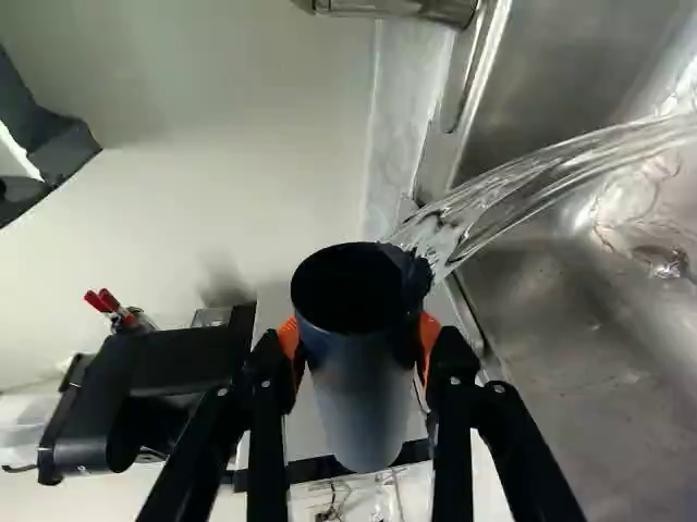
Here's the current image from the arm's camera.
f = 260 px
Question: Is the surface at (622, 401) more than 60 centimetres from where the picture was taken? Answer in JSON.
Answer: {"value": false}

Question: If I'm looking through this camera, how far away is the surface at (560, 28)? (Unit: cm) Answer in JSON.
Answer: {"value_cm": 24.2}

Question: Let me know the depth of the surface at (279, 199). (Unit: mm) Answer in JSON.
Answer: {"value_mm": 519}

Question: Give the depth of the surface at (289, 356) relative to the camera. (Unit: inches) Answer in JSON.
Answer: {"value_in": 5.5}

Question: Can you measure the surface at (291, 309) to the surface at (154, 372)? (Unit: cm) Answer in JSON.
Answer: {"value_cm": 27.2}

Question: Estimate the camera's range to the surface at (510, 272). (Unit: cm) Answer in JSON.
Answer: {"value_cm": 35.5}

